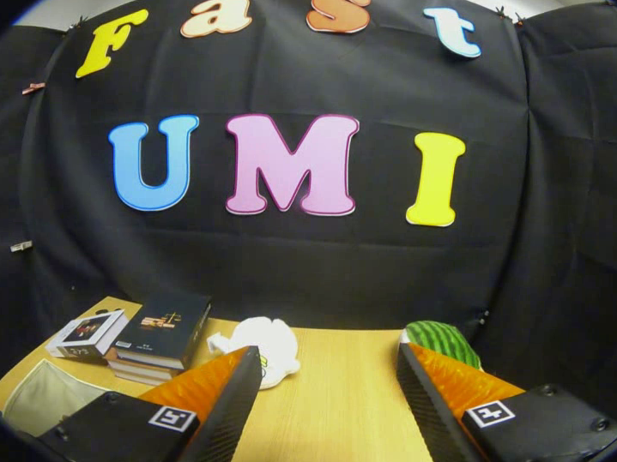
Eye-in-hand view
The estimated depth of the point at <222, 338> from the camera is five hundred seventeen millimetres.
Between the point at <442, 376> and the point at <208, 238>, the one that lies farther from the camera is the point at <208, 238>.
The depth of the point at <226, 217> is seven hundred seventy-two millimetres.
The distance from the camera to the point at <321, 412> is four hundred thirteen millimetres.
The image puts the point at <519, 246> at a depth of seven hundred fifty-three millimetres.
In camera coordinates, the point at <490, 68> has a depth of six hundred twenty-four millimetres.
Straight-line distance, the point at <226, 217> to the point at <321, 412>: six hundred nine millimetres.
